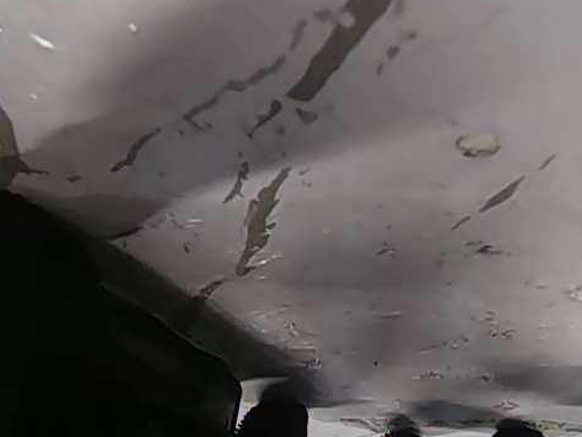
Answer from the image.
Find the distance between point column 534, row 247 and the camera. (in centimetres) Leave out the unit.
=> 9.1
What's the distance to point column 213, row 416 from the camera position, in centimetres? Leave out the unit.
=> 13.0
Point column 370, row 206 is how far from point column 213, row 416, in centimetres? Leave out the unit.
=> 6.1
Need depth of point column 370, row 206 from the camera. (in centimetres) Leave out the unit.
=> 9.1
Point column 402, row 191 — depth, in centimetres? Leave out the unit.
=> 8.7
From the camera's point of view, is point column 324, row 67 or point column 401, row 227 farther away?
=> point column 401, row 227
